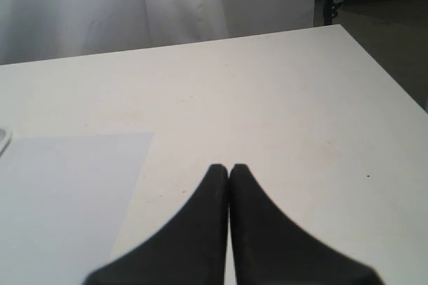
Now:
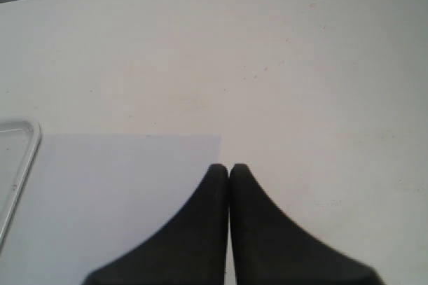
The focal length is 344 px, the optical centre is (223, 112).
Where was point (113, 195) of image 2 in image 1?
[65, 169]
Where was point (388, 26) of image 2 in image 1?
[273, 73]
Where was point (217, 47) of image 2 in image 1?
[157, 86]
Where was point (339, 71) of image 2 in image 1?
[240, 95]
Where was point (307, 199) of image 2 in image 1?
[210, 160]
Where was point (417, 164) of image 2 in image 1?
[284, 138]
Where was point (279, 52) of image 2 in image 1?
[201, 87]
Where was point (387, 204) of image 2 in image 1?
[262, 158]
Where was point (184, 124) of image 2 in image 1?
[127, 127]
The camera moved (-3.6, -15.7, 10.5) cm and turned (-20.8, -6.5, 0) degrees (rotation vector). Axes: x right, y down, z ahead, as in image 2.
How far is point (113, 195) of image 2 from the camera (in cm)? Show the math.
Match in image 1: (65, 169)
Lens distortion: small
Corrected for the turn = (65, 169) rotated by (20.8, 6.5, 0) degrees = (110, 43)
Disparity in y = 43 - 195 = -152 px
Pixels from centre = 43 - 112 = -69 px
Depth = (focal length · move down - pixels from centre · move ahead) / disparity = (344 · (-15.7) - (-69) · 10.5) / (-152) = (-5400.8 - (-724.5)) / (-152) = -4676.3 / (-152) = 30.8 cm
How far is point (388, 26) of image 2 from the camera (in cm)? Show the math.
Match in image 1: (273, 73)
Lens distortion: small
Corrected for the turn = (273, 73) rotated by (20.8, 6.5, 0) degrees = (323, -68)
Disparity in y = -68 - 26 = -94 px
Pixels from centre = -68 - 112 = -180 px
Depth = (focal length · move down - pixels from centre · move ahead) / disparity = (344 · (-15.7) - (-180) · 10.5) / (-94) = (-5400.8 - (-1890)) / (-94) = -3510.8 / (-94) = 37.3 cm
